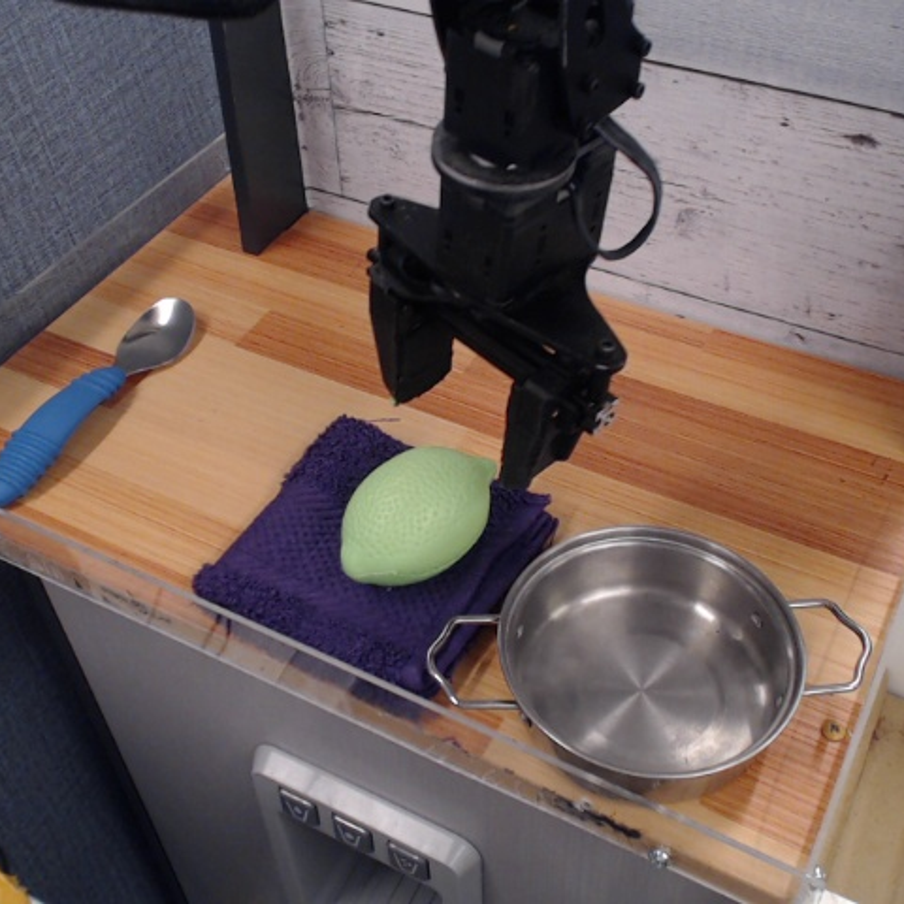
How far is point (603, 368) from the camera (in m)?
0.321
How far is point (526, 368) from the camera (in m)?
0.346
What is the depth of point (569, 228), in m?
0.335
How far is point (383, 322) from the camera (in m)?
0.376
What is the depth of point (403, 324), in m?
0.374
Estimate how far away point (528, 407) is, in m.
0.339
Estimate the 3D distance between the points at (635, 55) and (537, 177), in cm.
4.2
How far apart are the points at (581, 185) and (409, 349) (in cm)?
8.8
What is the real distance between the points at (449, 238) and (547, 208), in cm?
3.1
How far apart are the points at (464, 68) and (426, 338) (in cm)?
11.3
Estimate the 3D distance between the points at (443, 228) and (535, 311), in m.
0.036
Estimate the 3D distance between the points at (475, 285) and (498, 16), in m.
0.076
